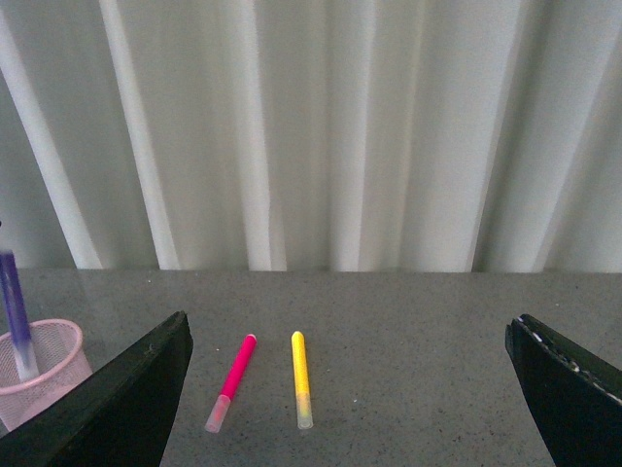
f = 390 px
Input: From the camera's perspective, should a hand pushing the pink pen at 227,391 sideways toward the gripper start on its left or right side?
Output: Left
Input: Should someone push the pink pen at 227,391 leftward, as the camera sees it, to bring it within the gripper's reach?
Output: No
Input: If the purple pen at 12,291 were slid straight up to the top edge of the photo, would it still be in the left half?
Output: Yes
